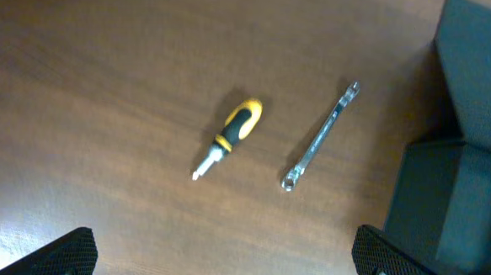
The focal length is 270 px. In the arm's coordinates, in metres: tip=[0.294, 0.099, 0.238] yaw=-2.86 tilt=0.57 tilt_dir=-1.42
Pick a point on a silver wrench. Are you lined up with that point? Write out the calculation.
Silver wrench: at (290, 180)
Where the gripper would land: (208, 193)
Error right in the image ≈ 0.105 m
Error up in the image ≈ 0.017 m
Image right, in the arm's axes = (cos(yaw), sin(yaw)) = (cos(-2.86), sin(-2.86)) = (-0.961, -0.278)
Image up, in the arm's axes = (-sin(yaw), cos(yaw)) = (0.278, -0.961)
Move = error right · image right + error up · image up = 0.105 · (-0.961, -0.278) + 0.017 · (0.278, -0.961) = (-0.096, -0.046) m
Goal = tip + move = (0.294, 0.099) + (-0.096, -0.046) = (0.198, 0.053) m
Distance to move = √((-0.096)² + (-0.046)²) = 0.106 m
Lined up (within 0.02 m)? 0.106 ≥ 0.02, so no
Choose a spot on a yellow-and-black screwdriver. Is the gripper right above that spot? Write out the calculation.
Yellow-and-black screwdriver: at (241, 121)
Where the gripper would land: (208, 193)
Error right in the image ≈ 0.037 m
Error up in the image ≈ 0.085 m
Image right, in the arm's axes = (cos(yaw), sin(yaw)) = (cos(-2.86), sin(-2.86)) = (-0.961, -0.278)
Image up, in the arm's axes = (-sin(yaw), cos(yaw)) = (0.278, -0.961)
Move = error right · image right + error up · image up = 0.037 · (-0.961, -0.278) + 0.085 · (0.278, -0.961) = (-0.012, -0.092) m
Goal = tip + move = (0.294, 0.099) + (-0.012, -0.092) = (0.282, 0.007) m
Distance to move = √((-0.012)² + (-0.092)²) = 0.093 m
Lined up (within 0.02 m)? 0.093 ≥ 0.02, so no
